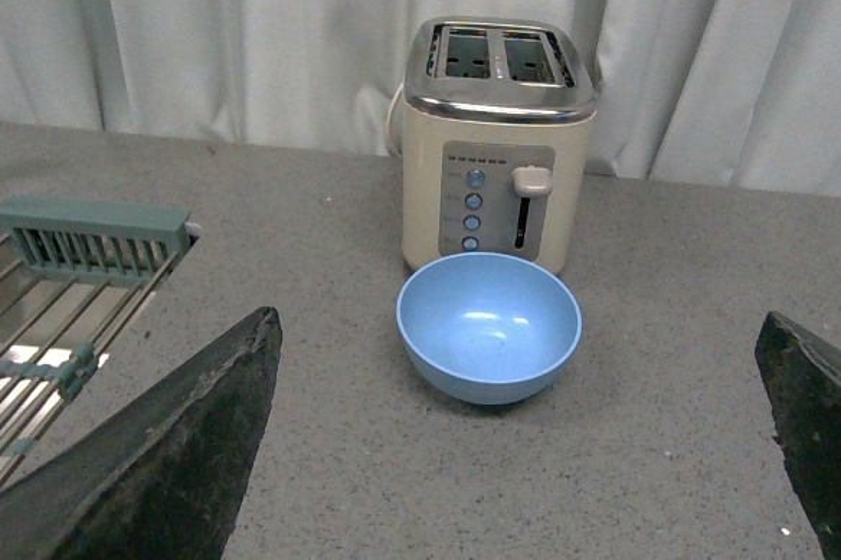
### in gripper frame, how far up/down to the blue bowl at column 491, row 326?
24.6 cm down

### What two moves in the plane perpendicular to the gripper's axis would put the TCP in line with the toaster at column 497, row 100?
1.7 cm right and 6.6 cm down

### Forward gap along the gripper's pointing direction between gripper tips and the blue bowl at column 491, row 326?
29.2 cm

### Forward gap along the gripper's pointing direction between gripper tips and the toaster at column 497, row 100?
33.1 cm

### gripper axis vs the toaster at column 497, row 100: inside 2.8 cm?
nope

